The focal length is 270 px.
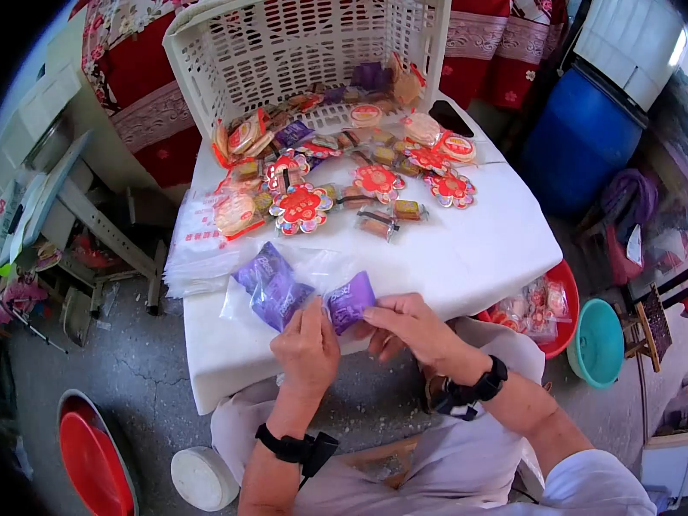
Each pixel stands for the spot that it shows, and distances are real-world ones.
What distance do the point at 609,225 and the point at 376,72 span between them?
3.524ft

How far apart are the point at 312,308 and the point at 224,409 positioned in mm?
229

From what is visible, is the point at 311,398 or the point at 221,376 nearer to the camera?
the point at 311,398

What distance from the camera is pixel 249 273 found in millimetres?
371

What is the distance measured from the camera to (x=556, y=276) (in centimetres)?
76.4

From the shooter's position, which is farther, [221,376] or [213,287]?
[213,287]

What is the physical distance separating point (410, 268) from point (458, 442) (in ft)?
1.040

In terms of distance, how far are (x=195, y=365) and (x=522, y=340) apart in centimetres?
51.9

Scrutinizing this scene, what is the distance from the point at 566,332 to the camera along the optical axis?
654mm

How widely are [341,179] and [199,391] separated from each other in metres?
0.437

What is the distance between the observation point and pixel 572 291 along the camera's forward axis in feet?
2.306

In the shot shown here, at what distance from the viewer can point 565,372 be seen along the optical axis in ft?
2.247

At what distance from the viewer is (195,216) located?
45.1 centimetres

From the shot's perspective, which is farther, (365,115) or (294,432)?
(365,115)

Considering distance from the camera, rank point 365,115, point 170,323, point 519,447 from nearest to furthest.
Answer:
point 519,447, point 365,115, point 170,323

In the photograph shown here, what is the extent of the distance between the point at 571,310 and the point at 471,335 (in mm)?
592

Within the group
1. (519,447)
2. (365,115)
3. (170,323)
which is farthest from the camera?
(170,323)

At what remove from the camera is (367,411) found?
70.1 cm

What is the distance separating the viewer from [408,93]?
0.533 m

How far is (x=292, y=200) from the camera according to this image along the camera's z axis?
1.368 feet

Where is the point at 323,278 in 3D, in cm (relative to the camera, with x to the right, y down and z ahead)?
(-2.8, 2.9, 36.7)

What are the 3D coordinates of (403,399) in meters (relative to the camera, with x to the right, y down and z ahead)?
(0.174, 0.432, 0.712)

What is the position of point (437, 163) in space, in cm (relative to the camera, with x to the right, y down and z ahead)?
(17.1, -18.1, 45.4)
